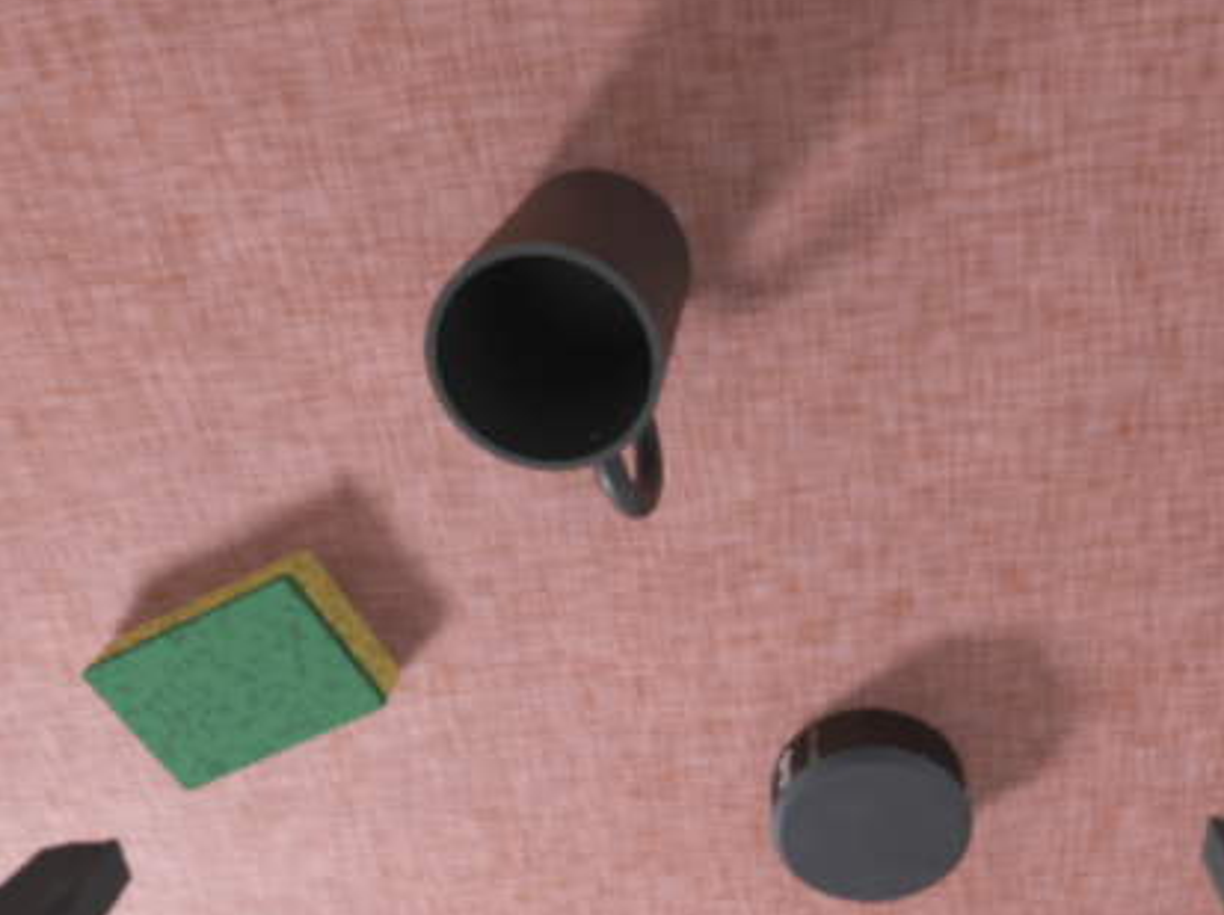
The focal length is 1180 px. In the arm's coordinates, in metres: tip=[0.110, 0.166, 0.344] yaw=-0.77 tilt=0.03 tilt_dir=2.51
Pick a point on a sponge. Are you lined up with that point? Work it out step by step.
Sponge: pixel (244, 673)
Going straight down, the gripper lands at: (759, 154)
Offset right in the image ~ -0.212 m
Offset up in the image ~ -0.193 m
Image right, in the arm's axes = (cos(yaw), sin(yaw)) = (cos(-0.77), sin(-0.77)) = (0.718, -0.696)
Image up, in the arm's axes = (-sin(yaw), cos(yaw)) = (0.696, 0.718)
Move = offset right * image right + offset up * image up = -0.212 * (0.718, -0.696) + (-0.193) * (0.696, 0.718) = (-0.287, 0.009) m
Goal = tip + move = (0.110, 0.166) + (-0.287, 0.009) = (-0.177, 0.175) m
Distance to move = sqrt((-0.287)**2 + 0.009**2) = 0.287 m
Lined up (within 0.02 m)? 0.287 >= 0.02, so no
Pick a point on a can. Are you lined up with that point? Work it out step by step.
Can: pixel (869, 806)
Going straight down, the gripper lands at: (759, 154)
Offset right in the image ~ 0.040 m
Offset up in the image ~ -0.254 m
Image right, in the arm's axes = (cos(yaw), sin(yaw)) = (cos(-0.77), sin(-0.77)) = (0.718, -0.696)
Image up, in the arm's axes = (-sin(yaw), cos(yaw)) = (0.696, 0.718)
Move = offset right * image right + offset up * image up = 0.040 * (0.718, -0.696) + (-0.254) * (0.696, 0.718) = (-0.148, -0.210) m
Goal = tip + move = (0.110, 0.166) + (-0.148, -0.210) = (-0.038, -0.044) m
Distance to move = sqrt((-0.148)**2 + (-0.210)**2) = 0.257 m
Lined up (within 0.02 m)? 0.257 >= 0.02, so no
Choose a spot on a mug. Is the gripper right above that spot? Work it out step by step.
Mug: pixel (567, 333)
Going straight down, the gripper lands at: (759, 154)
Offset right in the image ~ -0.070 m
Offset up in the image ~ -0.060 m
Image right, in the arm's axes = (cos(yaw), sin(yaw)) = (cos(-0.77), sin(-0.77)) = (0.718, -0.696)
Image up, in the arm's axes = (-sin(yaw), cos(yaw)) = (0.696, 0.718)
Move = offset right * image right + offset up * image up = -0.070 * (0.718, -0.696) + (-0.060) * (0.696, 0.718) = (-0.092, 0.006) m
Goal = tip + move = (0.110, 0.166) + (-0.092, 0.006) = (0.018, 0.172) m
Distance to move = sqrt((-0.092)**2 + 0.006**2) = 0.092 m
Lined up (within 0.02 m)? 0.092 >= 0.02, so no
